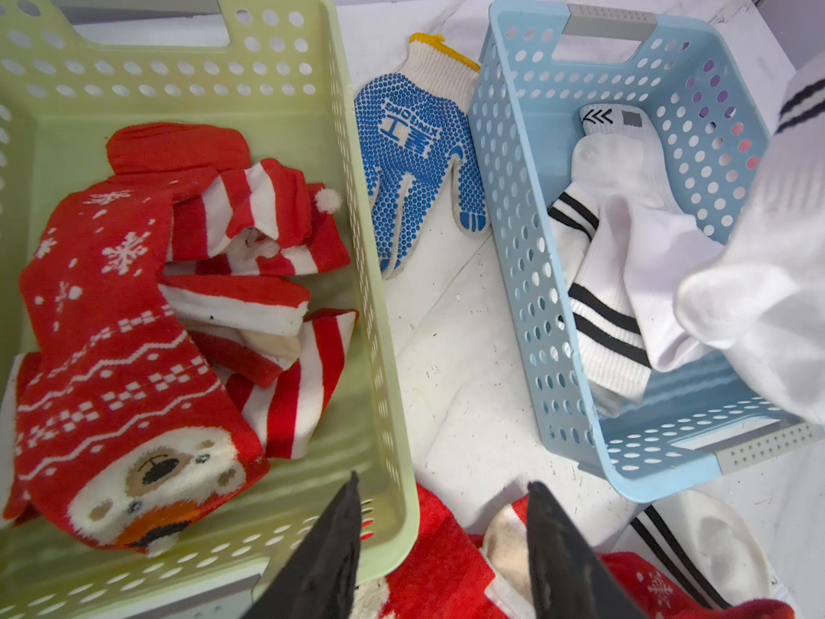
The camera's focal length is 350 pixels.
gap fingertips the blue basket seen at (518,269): 17.0 cm.
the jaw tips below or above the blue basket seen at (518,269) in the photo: Below.
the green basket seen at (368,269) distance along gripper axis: 9.6 cm.
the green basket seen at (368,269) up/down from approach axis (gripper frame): Up: 2.6 cm.
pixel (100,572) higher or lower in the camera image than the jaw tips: Lower.
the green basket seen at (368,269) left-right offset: Left: 3.9 cm.
